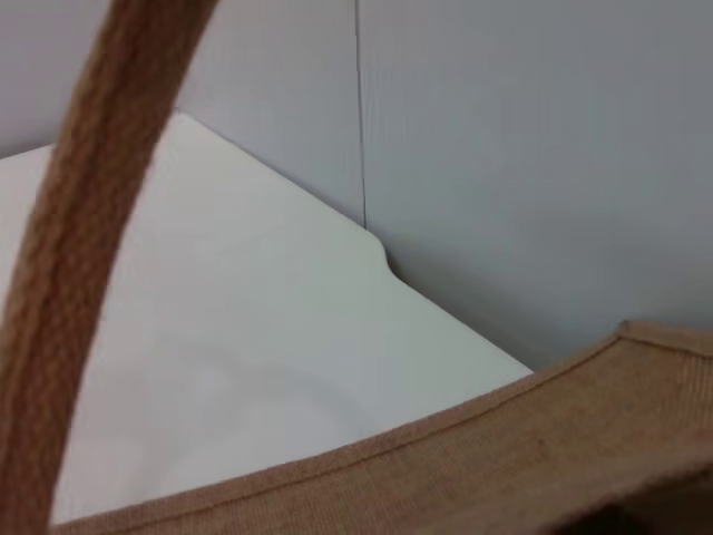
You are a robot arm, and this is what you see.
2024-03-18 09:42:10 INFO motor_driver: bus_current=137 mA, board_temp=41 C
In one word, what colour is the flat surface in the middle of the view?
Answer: White
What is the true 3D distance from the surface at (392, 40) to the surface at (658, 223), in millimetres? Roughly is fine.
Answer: 219 mm.
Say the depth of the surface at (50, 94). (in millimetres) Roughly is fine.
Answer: 739 mm.
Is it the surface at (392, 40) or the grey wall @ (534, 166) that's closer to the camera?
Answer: The grey wall @ (534, 166).
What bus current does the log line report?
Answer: The log line reports a bus current of 137 mA.
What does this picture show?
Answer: A brown woven fabric item with a strap-like loop is close to the camera, in front of a flat white surface with plain grey panels behind it.
